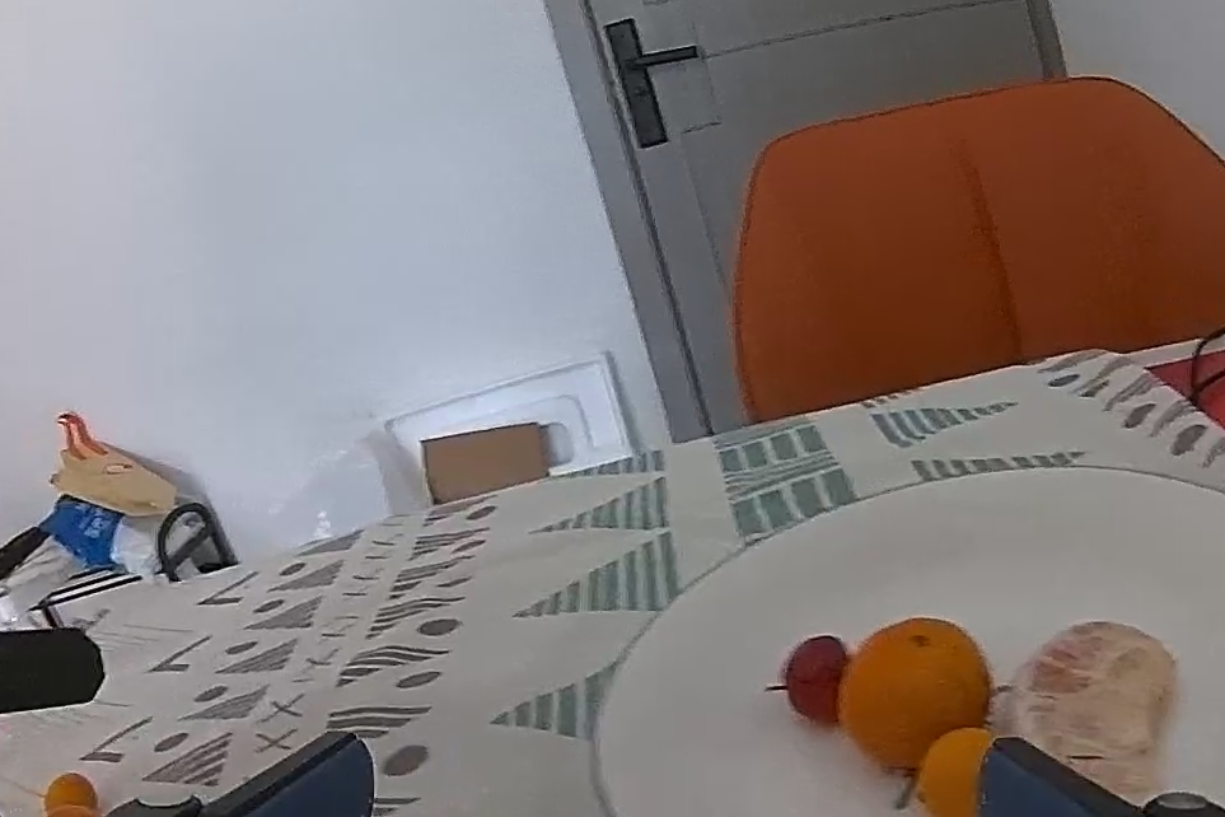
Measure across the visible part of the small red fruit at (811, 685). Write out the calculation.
True size ~ 2.5 cm
Edges: (804, 718), (822, 635)
Size in pixels = sqrt((822 - 804)**2 + (718 - 635)**2) = 85 px
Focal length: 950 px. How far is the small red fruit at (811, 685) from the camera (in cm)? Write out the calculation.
Depth = focal length * true size / size in pixels = 950 * 2.5 / 85 = 27.9 cm
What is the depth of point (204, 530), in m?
1.866
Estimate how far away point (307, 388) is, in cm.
180.9
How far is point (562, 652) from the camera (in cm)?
36.6
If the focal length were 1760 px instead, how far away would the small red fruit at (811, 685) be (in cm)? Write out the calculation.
Depth = focal length * true size / size in pixels = 1760 * 2.5 / 85 = 51.8 cm
